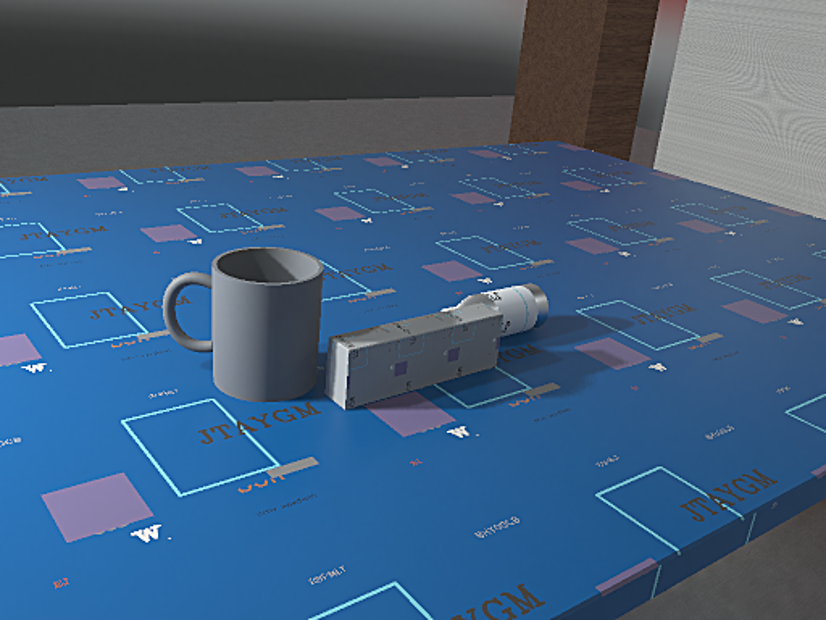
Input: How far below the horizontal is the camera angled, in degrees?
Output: 22°
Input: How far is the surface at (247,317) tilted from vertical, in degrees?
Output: 0°
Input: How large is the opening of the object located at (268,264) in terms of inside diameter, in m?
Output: 0.079 metres
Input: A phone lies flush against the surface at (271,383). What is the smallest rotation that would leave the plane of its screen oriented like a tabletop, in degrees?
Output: 89°
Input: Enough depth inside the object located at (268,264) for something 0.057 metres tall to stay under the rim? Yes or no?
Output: yes
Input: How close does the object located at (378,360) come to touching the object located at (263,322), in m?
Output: 0.013 metres
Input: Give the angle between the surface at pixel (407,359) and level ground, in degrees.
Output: 90°
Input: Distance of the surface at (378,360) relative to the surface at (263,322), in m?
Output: 0.095 metres
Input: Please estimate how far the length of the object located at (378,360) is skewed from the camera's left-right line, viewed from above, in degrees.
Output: 38°
